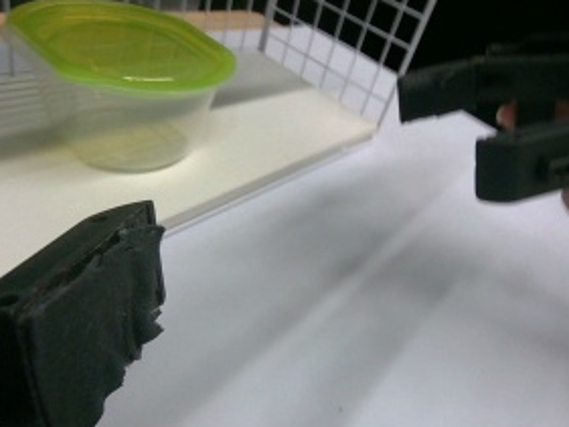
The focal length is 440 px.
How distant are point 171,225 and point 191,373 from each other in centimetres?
8.4

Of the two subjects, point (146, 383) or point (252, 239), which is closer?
point (146, 383)

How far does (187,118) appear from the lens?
243mm

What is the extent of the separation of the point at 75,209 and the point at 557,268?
33.4 centimetres

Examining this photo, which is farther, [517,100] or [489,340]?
[489,340]

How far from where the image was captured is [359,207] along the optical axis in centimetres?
31.7

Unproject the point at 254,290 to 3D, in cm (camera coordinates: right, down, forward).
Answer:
(-1.5, 4.0, 23.4)

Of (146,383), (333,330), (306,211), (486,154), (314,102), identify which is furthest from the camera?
(314,102)

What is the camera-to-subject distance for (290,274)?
0.25 m

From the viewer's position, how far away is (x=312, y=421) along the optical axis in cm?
18.7

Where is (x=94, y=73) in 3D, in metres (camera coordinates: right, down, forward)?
(-0.083, -0.062, 0.204)

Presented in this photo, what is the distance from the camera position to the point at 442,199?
0.36 meters

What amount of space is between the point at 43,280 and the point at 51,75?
0.18 meters

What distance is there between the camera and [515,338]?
0.25 meters

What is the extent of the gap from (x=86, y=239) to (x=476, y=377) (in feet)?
0.71

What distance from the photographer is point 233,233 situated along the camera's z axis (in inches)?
10.35

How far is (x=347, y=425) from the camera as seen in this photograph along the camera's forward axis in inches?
7.44

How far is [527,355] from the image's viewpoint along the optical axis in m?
0.25

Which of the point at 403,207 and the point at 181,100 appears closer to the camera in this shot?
the point at 181,100

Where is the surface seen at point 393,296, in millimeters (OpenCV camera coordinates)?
(65, 49, 256)

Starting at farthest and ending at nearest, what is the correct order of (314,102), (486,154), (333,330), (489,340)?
(314,102) > (489,340) > (333,330) > (486,154)

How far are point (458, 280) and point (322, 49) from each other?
0.38 m

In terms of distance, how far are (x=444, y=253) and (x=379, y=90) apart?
27.0cm
